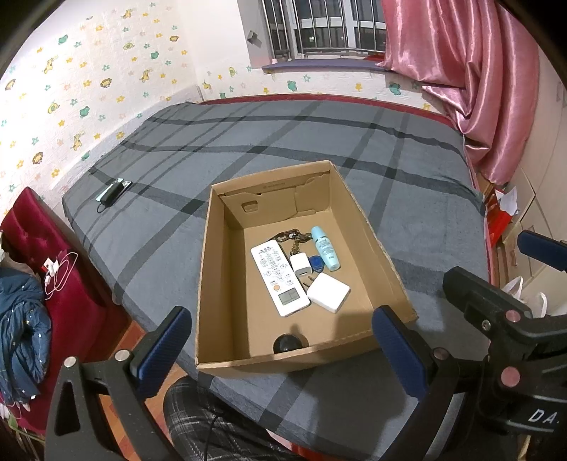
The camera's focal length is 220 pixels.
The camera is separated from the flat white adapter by 29.7 centimetres.
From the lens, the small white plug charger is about 33.5 centimetres away.
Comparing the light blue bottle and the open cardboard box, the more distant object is the light blue bottle.
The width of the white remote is 4.8 centimetres.
